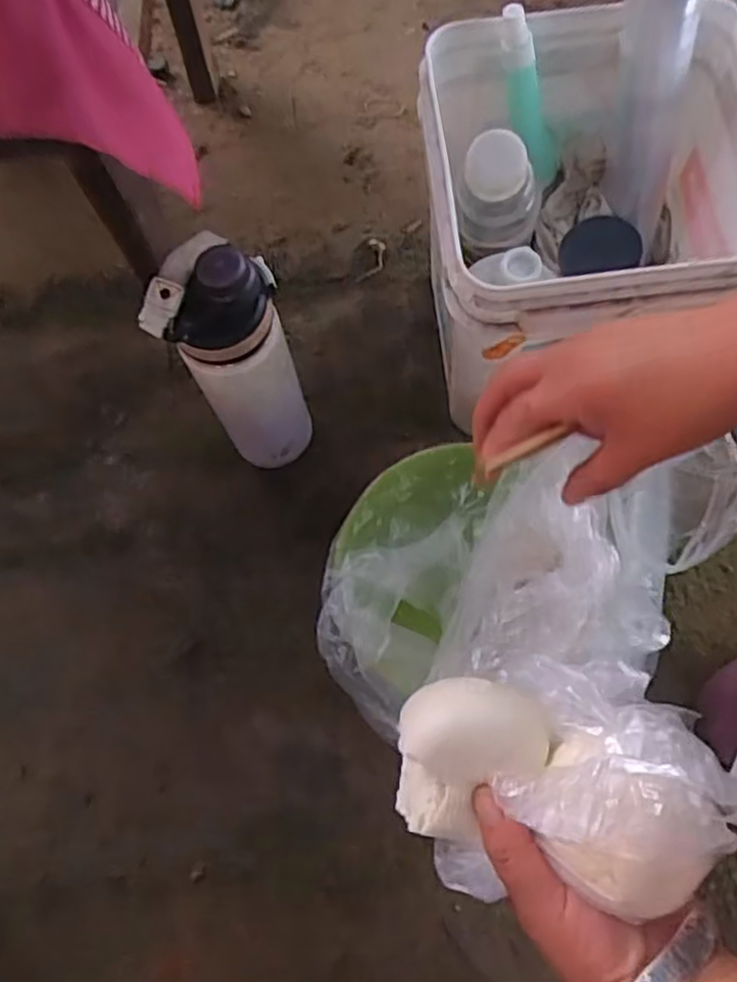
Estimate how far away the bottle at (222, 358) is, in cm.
57.7
